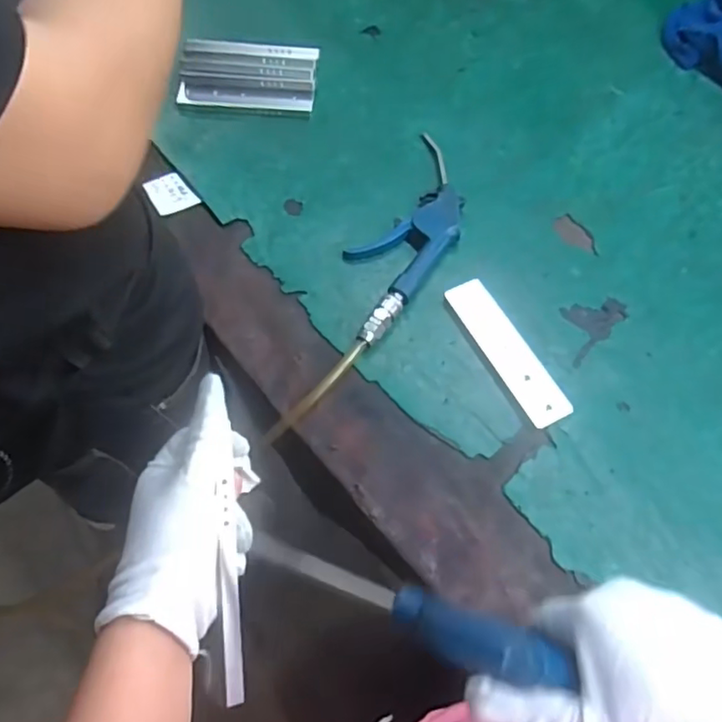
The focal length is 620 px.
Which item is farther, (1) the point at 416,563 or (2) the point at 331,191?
(2) the point at 331,191

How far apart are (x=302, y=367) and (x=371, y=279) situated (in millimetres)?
117

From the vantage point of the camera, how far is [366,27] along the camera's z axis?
2.534 feet

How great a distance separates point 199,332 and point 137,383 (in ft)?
0.29

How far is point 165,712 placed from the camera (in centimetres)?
30.6

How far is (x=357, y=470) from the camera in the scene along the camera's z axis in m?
0.53

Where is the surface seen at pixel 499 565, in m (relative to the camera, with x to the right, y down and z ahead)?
(0.108, 0.160, 0.488)

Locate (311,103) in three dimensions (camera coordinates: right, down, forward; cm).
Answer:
(-5.6, -29.2, 70.8)

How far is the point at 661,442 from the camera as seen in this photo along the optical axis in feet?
1.78

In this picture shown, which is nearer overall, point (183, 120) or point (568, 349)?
point (568, 349)

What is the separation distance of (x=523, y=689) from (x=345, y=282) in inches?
16.74

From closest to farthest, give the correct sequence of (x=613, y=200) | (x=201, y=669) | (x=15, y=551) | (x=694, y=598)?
(x=201, y=669) → (x=694, y=598) → (x=613, y=200) → (x=15, y=551)

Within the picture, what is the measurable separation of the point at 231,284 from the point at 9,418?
0.773 feet

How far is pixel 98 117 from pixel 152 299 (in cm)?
22.1

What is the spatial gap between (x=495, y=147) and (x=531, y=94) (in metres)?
0.10

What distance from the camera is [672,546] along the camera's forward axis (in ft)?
1.64

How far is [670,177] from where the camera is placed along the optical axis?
66.3 cm

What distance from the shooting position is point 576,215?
0.65 m

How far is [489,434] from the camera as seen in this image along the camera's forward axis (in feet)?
1.78

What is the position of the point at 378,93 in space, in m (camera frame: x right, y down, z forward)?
(0.021, -0.312, 0.727)

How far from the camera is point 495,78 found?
745mm

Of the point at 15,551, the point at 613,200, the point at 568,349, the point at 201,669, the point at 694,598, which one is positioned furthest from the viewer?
the point at 15,551

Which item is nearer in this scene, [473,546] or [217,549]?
[217,549]
